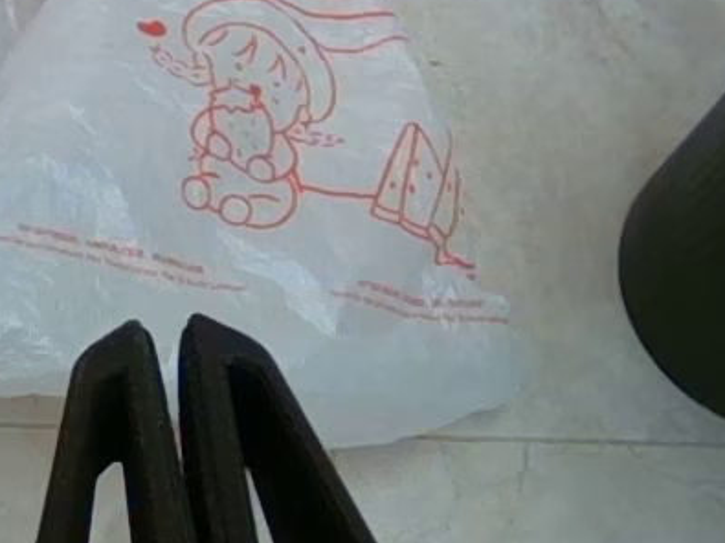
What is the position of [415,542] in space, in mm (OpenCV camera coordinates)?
(29, 156, 710)

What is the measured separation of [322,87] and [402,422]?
19.3 cm

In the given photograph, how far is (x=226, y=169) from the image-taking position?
2.095 feet

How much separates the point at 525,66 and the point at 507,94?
0.090 feet

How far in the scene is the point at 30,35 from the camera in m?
0.629

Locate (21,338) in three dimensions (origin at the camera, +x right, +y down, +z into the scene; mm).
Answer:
(-148, 28, 509)

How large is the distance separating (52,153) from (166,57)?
11.3 cm

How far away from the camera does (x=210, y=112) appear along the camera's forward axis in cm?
64.9

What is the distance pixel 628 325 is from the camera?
802mm

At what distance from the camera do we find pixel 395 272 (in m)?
0.674

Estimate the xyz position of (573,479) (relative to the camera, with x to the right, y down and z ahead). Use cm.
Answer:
(11.9, 12.4, 74.9)

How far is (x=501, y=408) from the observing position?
756mm

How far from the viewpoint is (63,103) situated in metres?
0.590

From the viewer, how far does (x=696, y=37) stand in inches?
36.18

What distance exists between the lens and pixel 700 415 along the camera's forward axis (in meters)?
0.785
